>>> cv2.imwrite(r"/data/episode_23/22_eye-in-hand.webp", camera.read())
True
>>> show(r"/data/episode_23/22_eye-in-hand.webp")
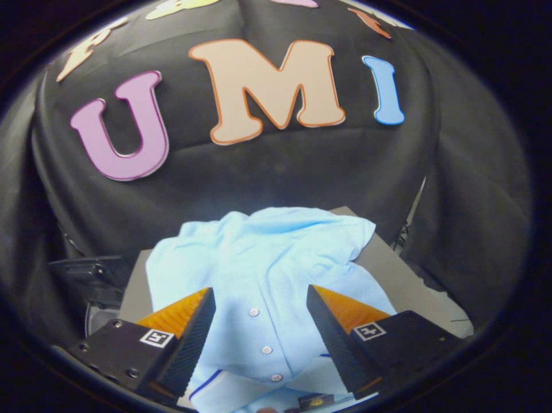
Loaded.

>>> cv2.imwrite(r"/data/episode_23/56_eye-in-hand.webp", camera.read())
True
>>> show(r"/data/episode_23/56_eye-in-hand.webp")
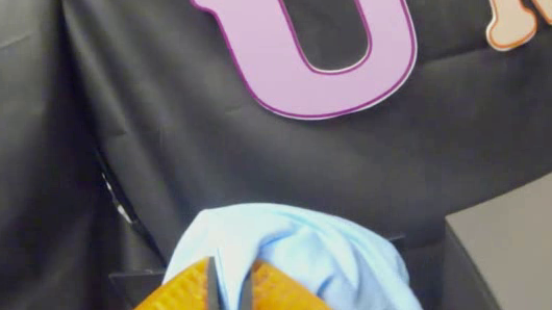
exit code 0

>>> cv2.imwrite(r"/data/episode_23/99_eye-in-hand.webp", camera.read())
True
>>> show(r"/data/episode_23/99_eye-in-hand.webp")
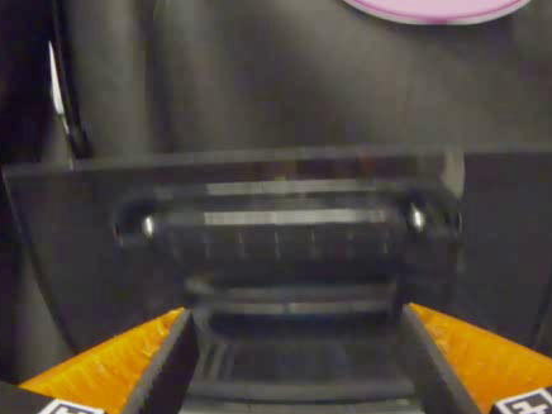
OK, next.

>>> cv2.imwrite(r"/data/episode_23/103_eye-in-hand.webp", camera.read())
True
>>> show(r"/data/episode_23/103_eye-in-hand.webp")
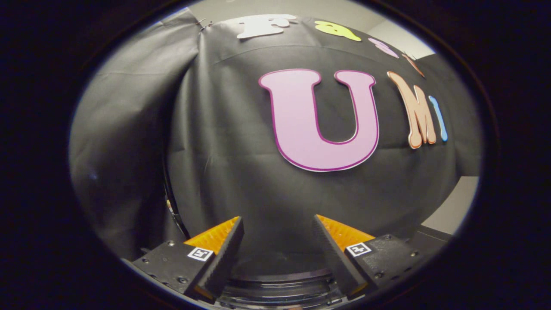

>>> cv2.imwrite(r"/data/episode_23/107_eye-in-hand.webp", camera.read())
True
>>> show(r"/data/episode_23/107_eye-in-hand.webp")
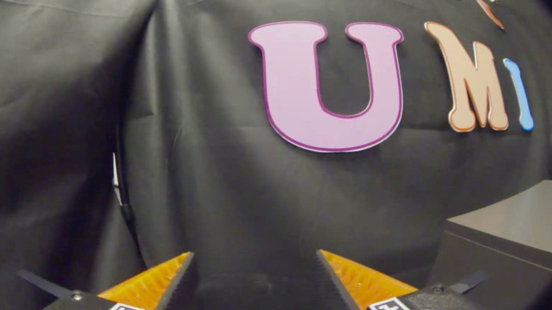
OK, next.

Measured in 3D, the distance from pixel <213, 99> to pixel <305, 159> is 8 in.
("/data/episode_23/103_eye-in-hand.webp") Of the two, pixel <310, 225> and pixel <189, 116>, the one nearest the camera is pixel <189, 116>.
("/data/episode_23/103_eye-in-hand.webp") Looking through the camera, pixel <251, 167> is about 12 in away.
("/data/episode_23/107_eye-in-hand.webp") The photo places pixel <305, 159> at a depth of 16 in.
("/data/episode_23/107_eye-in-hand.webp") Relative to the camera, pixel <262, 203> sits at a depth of 17 in.
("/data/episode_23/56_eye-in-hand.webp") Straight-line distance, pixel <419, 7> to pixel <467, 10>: 3 in.
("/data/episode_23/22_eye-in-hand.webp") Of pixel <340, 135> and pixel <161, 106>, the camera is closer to pixel <161, 106>.
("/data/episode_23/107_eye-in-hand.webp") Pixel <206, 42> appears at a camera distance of 16 in.
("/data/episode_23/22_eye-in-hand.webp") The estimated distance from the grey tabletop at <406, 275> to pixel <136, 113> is 23 in.
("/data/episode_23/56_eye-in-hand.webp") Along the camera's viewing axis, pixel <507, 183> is 20 in out.
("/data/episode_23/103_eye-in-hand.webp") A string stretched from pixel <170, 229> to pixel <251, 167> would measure 11 in.
